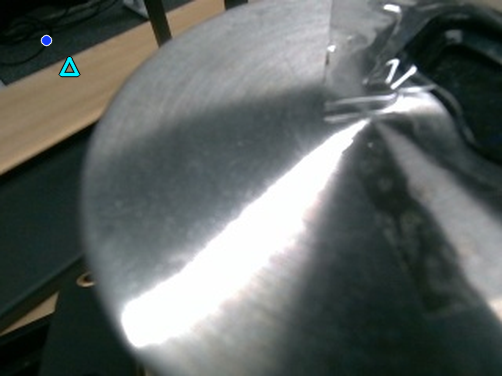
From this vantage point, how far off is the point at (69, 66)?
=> 35.9 centimetres
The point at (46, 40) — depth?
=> 156.6 centimetres
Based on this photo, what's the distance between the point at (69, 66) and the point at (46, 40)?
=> 149.4 centimetres
